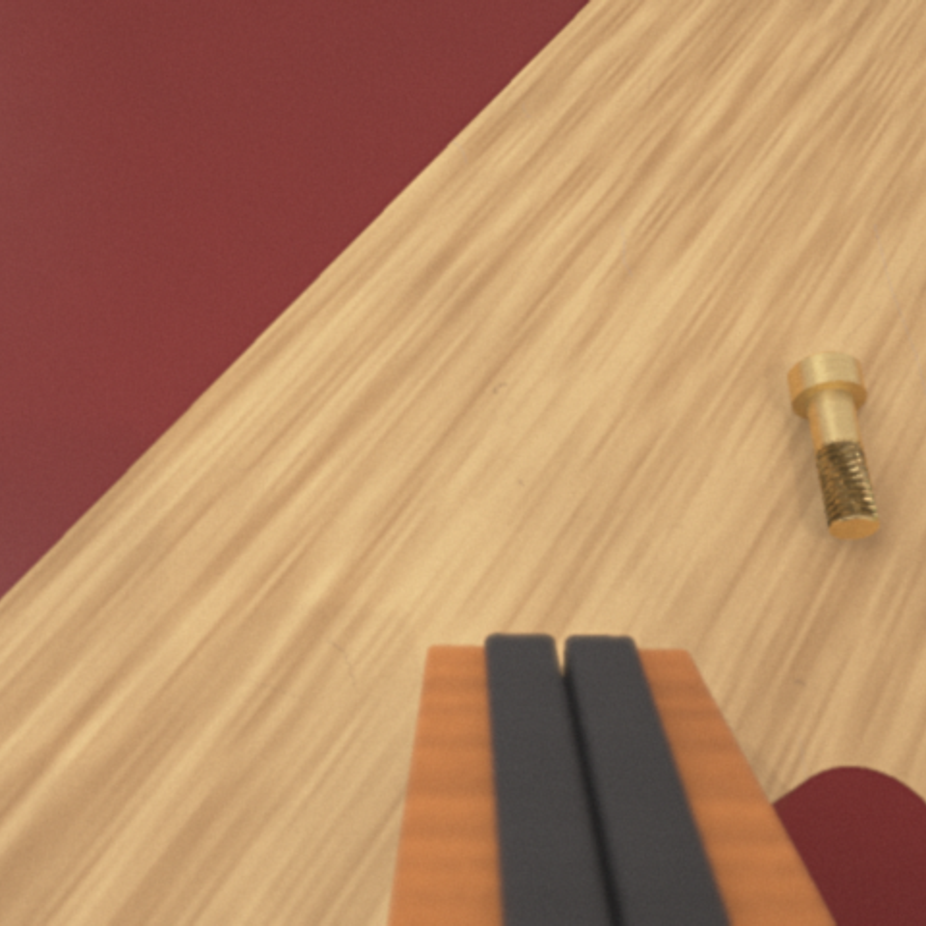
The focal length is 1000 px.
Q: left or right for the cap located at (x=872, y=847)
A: right
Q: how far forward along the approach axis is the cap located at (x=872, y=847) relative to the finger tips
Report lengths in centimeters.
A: roughly 2 cm
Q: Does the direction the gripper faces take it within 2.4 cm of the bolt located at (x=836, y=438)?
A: no
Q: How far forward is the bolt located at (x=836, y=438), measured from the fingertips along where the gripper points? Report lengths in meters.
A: roughly 0.08 m
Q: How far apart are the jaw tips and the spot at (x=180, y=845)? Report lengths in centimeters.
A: roughly 7 cm
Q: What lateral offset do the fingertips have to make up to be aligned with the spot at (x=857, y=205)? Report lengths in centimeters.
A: right 8 cm
